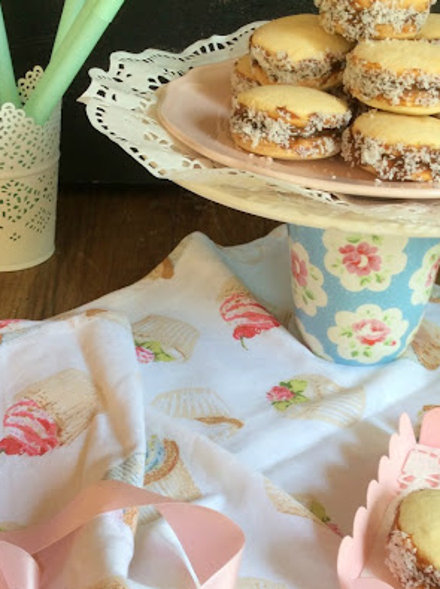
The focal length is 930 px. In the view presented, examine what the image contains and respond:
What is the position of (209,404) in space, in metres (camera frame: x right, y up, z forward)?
(-0.01, -0.07, 0.61)

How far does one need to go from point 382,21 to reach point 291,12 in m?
0.28

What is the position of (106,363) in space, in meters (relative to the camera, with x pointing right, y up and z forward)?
(-0.07, -0.04, 0.60)

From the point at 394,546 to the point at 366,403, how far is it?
0.18 metres

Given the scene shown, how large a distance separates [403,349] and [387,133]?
0.18 meters

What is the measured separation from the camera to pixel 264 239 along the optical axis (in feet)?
2.72

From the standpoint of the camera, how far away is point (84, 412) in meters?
0.57

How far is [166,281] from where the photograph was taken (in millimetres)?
757

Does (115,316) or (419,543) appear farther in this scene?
(115,316)

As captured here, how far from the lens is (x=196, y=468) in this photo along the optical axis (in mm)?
537

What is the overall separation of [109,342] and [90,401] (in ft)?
0.17

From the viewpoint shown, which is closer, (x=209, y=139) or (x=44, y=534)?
(x=44, y=534)

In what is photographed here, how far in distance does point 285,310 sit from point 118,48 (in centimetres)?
32

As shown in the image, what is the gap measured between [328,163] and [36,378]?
0.23 m

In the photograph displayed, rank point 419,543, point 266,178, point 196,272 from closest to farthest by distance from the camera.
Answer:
point 419,543, point 266,178, point 196,272

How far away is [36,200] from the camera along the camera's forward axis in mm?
793

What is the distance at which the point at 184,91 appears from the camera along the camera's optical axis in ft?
2.22

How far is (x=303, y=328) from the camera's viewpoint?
0.68 meters

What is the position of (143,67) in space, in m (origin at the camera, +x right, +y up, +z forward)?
(-0.06, 0.17, 0.72)

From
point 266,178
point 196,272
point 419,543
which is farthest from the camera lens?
point 196,272

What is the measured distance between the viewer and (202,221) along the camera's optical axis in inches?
35.4

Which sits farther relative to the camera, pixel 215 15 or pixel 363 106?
pixel 215 15

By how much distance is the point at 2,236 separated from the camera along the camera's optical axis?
0.79 m
